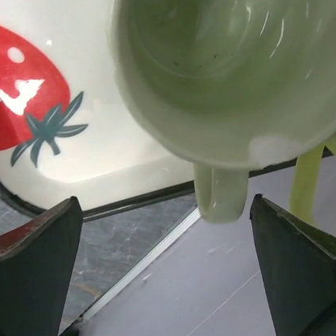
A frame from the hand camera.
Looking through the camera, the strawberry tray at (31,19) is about 17 cm away.
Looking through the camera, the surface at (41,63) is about 18 cm away.
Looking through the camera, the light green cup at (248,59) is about 18 cm away.
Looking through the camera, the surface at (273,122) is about 13 cm away.
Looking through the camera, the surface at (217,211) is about 14 cm away.
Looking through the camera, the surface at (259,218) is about 13 cm away.
